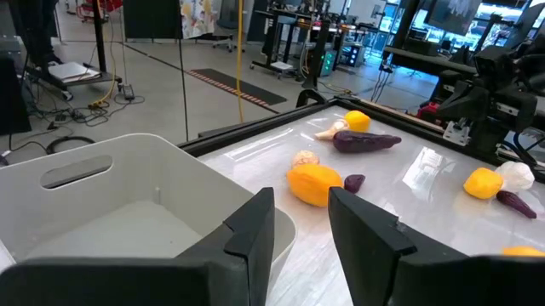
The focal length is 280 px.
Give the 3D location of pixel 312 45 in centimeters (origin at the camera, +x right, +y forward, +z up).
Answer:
(64.1, 473.5, 190.3)

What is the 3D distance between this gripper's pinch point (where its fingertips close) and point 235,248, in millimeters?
52

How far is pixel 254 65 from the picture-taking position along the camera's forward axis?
16.086 ft

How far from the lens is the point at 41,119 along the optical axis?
208.4 centimetres

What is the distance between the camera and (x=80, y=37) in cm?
383.9

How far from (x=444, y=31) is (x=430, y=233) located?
1.210 metres

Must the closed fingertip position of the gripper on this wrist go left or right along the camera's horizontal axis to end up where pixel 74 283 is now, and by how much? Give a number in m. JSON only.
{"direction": "left", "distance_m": 0.036}

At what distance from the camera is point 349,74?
214.17 inches

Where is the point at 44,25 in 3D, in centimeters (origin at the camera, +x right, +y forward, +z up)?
(-190.0, 225.8, 107.6)

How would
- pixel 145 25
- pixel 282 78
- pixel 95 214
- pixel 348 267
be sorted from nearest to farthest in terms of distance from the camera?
1. pixel 348 267
2. pixel 95 214
3. pixel 282 78
4. pixel 145 25

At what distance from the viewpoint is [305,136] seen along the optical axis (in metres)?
0.556

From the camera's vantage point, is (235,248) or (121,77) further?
(121,77)

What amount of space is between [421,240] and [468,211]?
0.449 metres

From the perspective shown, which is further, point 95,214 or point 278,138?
point 278,138

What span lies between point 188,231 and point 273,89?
3.702 m

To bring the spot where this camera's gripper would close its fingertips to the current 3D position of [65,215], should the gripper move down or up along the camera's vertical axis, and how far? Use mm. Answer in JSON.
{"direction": "down", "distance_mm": 34}

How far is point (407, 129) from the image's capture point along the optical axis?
69.6cm

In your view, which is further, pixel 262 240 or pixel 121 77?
pixel 121 77

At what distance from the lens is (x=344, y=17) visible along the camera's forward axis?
4939 millimetres

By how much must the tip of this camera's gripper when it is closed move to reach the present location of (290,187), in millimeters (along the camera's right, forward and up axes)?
(11, 258, -23)

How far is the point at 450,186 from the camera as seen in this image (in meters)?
0.481

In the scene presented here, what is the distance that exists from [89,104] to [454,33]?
273.9 cm

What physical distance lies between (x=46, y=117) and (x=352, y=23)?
4.887 metres

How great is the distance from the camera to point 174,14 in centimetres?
511.8

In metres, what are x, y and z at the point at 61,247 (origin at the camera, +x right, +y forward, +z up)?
(-0.187, 0.240, -0.081)

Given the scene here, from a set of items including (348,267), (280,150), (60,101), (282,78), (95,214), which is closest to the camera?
(348,267)

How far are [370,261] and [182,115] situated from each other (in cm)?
272.9
